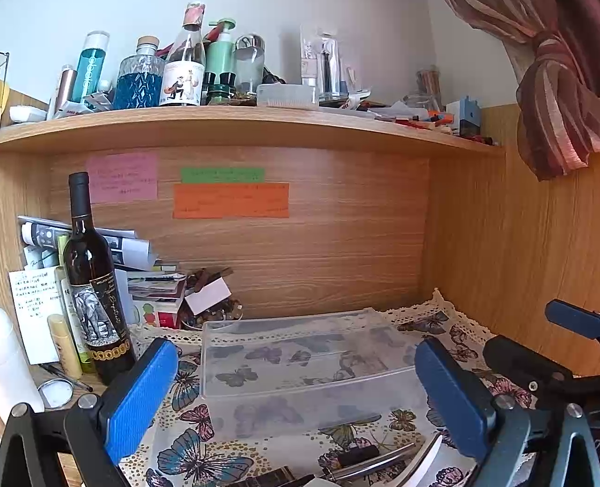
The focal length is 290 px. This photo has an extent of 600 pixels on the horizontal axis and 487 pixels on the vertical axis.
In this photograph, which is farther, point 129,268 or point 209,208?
point 209,208

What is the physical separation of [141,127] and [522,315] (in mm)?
591

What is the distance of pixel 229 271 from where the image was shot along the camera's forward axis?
489mm

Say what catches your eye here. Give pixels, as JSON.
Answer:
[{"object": "clear box", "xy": [315, 368]}]

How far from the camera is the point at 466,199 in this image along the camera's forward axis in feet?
1.563

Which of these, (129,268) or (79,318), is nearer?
(79,318)

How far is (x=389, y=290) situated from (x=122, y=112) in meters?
0.593

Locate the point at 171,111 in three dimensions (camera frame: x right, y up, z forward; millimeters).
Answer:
(-127, 134, 244)

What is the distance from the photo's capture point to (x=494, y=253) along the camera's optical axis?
0.413 m

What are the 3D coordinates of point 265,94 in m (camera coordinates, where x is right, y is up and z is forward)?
(-0.034, 0.147, 0.255)

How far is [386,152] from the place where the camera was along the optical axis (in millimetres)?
535

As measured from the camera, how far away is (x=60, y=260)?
29.0 cm

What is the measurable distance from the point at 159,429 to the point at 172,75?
0.398m

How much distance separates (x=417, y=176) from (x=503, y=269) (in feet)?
0.909

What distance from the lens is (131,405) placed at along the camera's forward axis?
0.216 ft

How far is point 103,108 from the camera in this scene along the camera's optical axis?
0.252 m

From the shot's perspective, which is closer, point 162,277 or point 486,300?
point 162,277

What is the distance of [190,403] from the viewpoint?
0.292 meters
